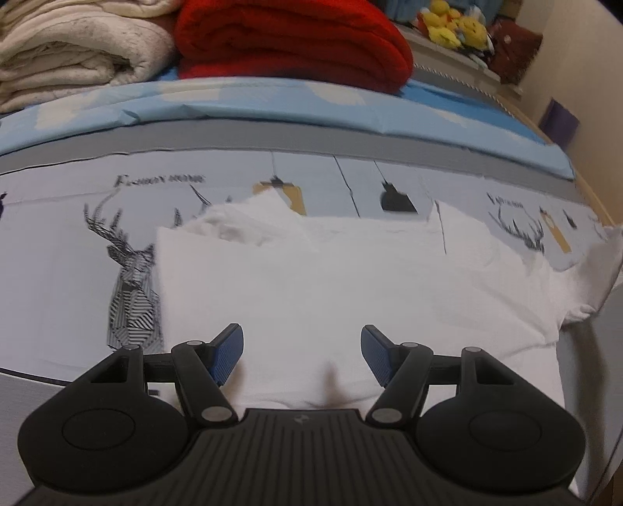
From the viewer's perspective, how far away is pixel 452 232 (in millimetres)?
385

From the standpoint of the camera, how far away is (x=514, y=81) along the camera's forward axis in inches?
39.62

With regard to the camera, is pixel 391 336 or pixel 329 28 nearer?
pixel 391 336

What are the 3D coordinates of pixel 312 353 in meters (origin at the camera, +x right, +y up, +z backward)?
(0.008, -0.082, -0.248)

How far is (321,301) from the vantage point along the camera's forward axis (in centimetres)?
28.2

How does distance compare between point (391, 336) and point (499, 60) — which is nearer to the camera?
point (391, 336)

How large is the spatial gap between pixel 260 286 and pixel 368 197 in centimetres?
20.7

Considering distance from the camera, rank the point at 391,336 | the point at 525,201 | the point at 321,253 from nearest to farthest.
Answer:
the point at 391,336
the point at 321,253
the point at 525,201

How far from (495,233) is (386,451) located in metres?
0.484

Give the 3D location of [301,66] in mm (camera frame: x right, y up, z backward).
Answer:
(-4, 450, -562)

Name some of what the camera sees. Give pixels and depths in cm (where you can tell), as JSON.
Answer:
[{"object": "cream blanket", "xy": [70, 51]}, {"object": "printed bed sheet", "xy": [132, 265], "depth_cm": 26.1}, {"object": "folded red blanket", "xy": [292, 39], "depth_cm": 49.5}, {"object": "white garment", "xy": [331, 280], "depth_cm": 29.8}, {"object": "light blue sheet band", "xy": [272, 101]}]

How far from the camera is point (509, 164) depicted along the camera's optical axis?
0.612m

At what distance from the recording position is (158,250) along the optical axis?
10.73 inches

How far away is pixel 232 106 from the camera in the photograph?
0.446 meters

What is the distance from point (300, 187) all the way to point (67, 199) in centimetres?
32.6

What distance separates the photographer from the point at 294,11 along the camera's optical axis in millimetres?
428

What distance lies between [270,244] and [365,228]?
0.127 m

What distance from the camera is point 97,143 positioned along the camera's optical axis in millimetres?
363
